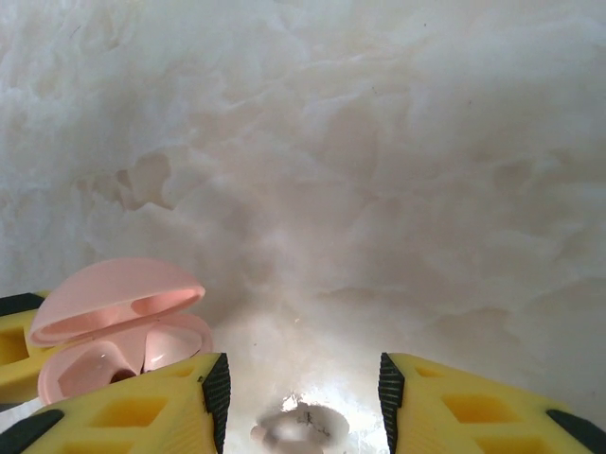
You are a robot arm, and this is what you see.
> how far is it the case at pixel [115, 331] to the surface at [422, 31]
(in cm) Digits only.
13.0
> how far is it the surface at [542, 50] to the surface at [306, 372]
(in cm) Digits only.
12.0
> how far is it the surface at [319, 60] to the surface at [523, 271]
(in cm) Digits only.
9.3
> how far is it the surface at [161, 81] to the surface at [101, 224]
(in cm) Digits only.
8.0
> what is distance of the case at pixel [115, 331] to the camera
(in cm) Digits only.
11.1
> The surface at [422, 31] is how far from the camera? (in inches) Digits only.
4.4
